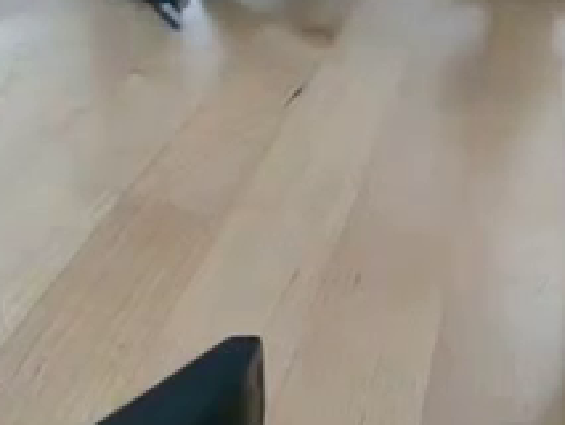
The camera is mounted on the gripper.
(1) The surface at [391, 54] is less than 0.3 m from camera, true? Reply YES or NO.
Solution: NO
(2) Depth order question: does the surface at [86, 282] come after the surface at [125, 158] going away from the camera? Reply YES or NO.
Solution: NO
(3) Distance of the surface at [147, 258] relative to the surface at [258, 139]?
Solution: Around 0.106 m
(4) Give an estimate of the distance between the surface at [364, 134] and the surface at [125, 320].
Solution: Around 0.171 m
